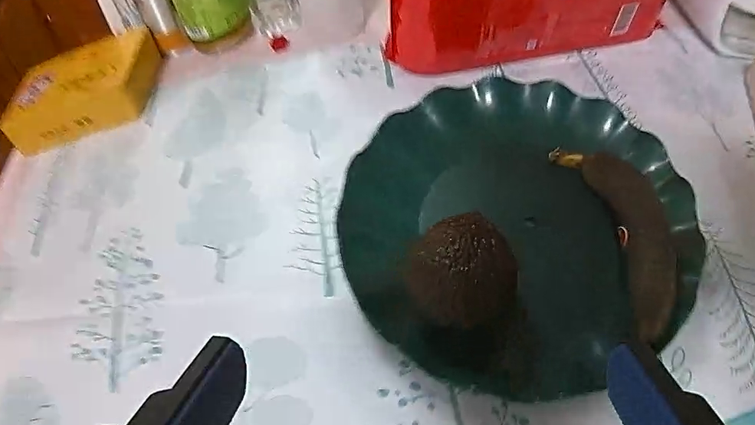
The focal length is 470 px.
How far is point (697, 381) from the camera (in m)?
0.242
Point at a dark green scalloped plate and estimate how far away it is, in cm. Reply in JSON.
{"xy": [471, 132], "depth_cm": 34.4}
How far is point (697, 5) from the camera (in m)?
0.410
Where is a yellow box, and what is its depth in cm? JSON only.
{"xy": [80, 93], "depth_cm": 35.6}
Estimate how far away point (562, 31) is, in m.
0.380
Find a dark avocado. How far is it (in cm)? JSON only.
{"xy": [463, 270], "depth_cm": 23.3}
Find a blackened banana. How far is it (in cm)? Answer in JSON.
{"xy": [639, 247], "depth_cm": 25.9}
